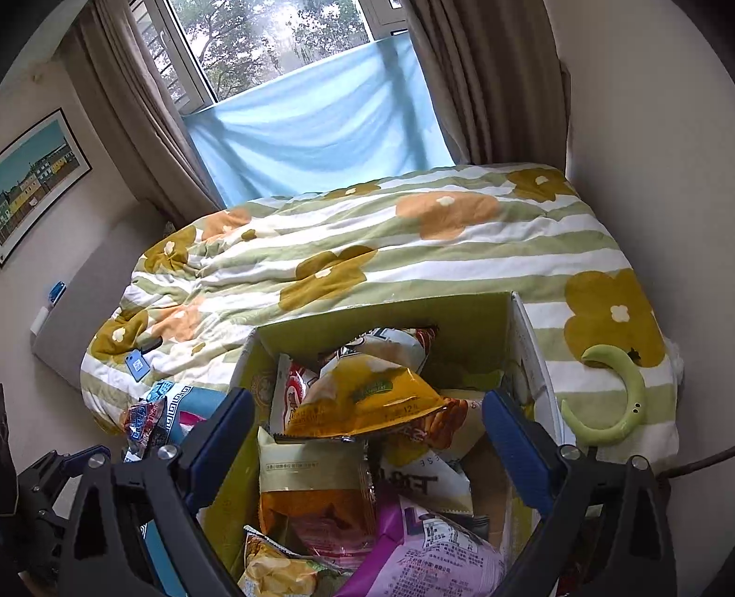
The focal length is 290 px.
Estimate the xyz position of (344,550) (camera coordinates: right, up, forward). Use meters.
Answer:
(-0.017, -0.184, 0.149)

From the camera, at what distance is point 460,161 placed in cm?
105.3

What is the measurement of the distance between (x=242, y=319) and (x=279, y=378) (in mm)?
560

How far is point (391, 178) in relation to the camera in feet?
3.383

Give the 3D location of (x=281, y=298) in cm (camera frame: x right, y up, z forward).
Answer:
(-23.0, 0.1, 74.7)

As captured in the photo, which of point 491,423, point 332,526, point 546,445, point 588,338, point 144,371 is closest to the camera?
point 546,445

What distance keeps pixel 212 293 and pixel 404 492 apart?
94.4 cm

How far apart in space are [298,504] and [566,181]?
41.48 inches

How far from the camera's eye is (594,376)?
36.2 cm

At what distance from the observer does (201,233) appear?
42.35 inches

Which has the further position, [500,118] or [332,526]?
[500,118]

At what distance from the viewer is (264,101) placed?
3.361 feet

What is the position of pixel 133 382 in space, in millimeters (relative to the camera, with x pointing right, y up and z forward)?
(-788, -271, 698)

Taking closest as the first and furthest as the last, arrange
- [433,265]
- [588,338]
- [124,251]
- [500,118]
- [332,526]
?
[332,526], [588,338], [433,265], [500,118], [124,251]

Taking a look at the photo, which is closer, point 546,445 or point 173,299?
point 546,445

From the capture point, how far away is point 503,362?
23.9 cm

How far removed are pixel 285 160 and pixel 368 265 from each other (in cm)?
87.6

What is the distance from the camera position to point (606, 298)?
1.409 feet

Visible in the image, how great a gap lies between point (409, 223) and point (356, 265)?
0.185 meters

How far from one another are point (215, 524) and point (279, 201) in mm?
1247

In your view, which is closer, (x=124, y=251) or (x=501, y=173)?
(x=501, y=173)

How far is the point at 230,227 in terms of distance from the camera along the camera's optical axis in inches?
43.54

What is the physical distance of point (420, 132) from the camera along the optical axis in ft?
3.570
